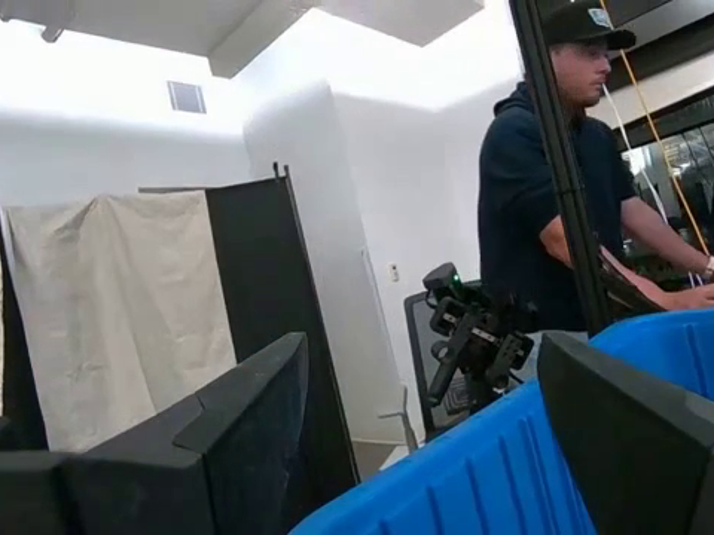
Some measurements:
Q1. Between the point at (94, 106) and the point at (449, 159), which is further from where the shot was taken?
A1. My answer is the point at (449, 159).

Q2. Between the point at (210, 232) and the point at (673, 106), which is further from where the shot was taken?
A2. My answer is the point at (673, 106).

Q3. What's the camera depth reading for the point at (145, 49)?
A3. Somewhere near 11.3 feet.

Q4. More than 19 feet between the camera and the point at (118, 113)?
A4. no

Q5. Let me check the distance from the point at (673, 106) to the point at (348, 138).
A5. About 8.0 feet, straight-line.

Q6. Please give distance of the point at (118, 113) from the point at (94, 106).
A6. roughly 0.5 feet

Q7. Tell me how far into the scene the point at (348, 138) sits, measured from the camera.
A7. Around 10.9 feet.

